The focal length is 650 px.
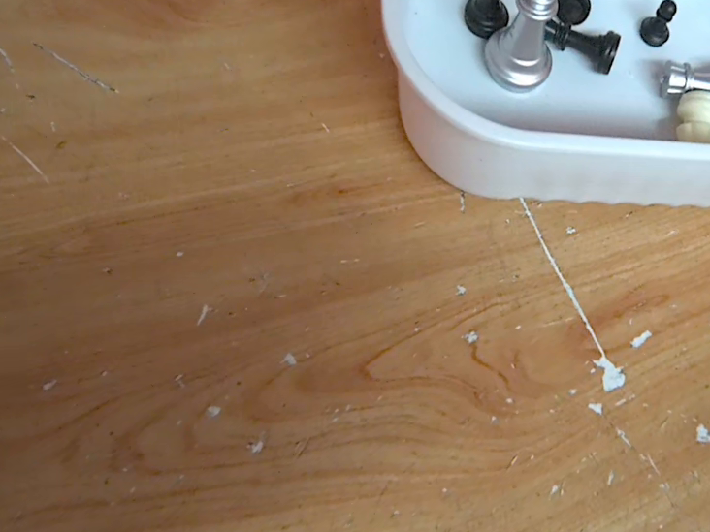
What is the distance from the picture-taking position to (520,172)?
0.768 ft

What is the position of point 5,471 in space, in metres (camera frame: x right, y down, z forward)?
(-0.095, 0.056, 0.239)

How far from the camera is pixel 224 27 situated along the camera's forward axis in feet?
0.980

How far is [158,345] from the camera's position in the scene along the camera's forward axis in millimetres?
252

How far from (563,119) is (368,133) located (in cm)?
8.7

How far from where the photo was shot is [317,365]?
249mm

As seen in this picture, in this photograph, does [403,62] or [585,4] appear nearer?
[403,62]

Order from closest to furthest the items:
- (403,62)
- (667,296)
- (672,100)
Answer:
(403,62) < (667,296) < (672,100)

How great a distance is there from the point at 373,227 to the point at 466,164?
0.046 metres

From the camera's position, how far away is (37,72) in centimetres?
28.8

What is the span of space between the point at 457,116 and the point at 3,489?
0.169 m

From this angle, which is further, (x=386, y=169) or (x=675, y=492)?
(x=386, y=169)

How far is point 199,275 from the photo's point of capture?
26.0 cm

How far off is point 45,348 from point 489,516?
0.153 metres

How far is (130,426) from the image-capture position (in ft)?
0.796

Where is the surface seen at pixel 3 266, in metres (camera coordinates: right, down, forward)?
(-0.107, -0.001, 0.261)

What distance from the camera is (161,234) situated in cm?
26.6

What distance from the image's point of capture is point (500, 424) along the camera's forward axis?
9.47 inches

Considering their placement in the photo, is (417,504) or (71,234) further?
(71,234)

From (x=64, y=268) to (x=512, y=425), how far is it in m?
0.161

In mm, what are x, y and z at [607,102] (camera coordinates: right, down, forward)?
(118, -73, 288)

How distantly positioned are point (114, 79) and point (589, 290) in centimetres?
20.1

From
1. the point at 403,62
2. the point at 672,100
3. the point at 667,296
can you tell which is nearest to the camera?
the point at 403,62
